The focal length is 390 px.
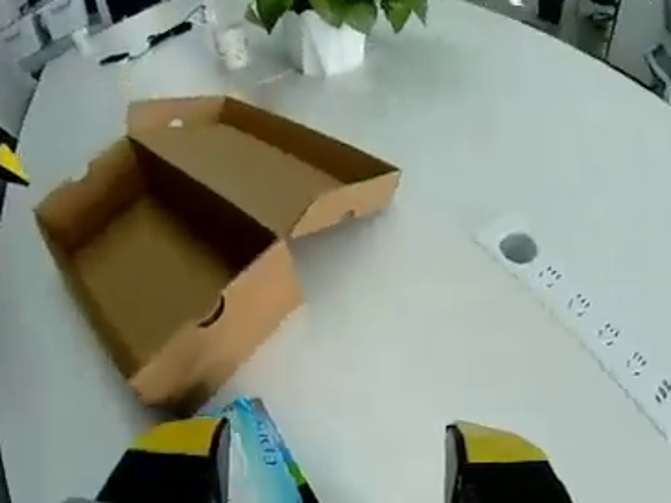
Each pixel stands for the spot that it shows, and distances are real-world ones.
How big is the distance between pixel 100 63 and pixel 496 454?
3.955 feet

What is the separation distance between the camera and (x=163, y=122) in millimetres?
448

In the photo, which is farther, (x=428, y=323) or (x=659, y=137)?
(x=659, y=137)

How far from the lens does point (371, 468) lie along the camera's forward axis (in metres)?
0.26

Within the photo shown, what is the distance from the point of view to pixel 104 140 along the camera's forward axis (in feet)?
1.91

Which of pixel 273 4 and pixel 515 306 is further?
pixel 273 4

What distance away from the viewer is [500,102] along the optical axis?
524mm

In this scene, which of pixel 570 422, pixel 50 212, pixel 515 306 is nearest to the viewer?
pixel 570 422

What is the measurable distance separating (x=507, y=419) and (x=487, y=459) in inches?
8.70

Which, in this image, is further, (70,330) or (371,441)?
(70,330)

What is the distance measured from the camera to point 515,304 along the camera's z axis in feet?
1.07

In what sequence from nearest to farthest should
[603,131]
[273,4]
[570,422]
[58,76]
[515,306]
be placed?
[570,422]
[515,306]
[273,4]
[603,131]
[58,76]

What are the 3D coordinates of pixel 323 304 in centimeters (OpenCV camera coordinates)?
(-1.1, 4.8, 34.9)

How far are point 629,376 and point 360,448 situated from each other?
0.25 meters

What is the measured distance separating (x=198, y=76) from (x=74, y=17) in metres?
1.65

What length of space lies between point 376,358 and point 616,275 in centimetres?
26.6

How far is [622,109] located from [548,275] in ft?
1.41

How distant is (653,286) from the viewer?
31.1 centimetres

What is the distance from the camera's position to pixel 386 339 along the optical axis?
12.64 inches

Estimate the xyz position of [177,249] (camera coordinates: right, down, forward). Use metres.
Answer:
(-0.171, -0.001, 0.398)

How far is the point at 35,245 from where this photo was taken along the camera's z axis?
1.442 feet

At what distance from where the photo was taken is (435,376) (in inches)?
11.66

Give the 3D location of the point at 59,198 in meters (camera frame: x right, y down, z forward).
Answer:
(-0.323, -0.061, 0.369)
